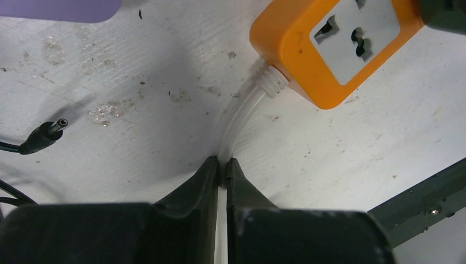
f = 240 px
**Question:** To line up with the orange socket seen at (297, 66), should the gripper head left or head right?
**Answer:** right

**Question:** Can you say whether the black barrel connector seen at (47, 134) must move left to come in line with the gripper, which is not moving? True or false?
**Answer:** false

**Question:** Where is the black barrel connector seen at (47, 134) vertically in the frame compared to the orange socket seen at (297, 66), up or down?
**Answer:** down

